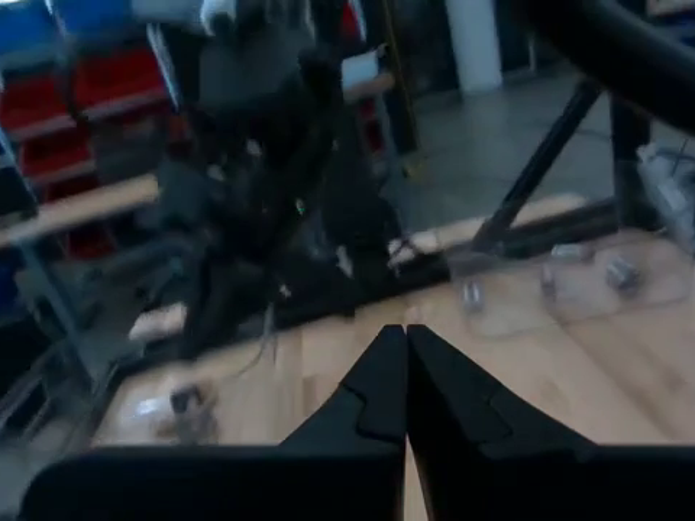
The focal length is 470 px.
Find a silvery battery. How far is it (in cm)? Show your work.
Location: (623, 275)
Opposite edges: (607, 266), (637, 286)
Span in pixels = sqrt((637 - 607)**2 + (286 - 266)**2) = 36 px
Physical span ~ 4.0 cm
Distance from the camera = focal length * physical span / span in pixels = 470 * 4.0 / 36 = 52.2 cm
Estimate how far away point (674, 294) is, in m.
0.481
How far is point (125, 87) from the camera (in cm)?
320.1
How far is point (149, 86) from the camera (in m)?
3.213
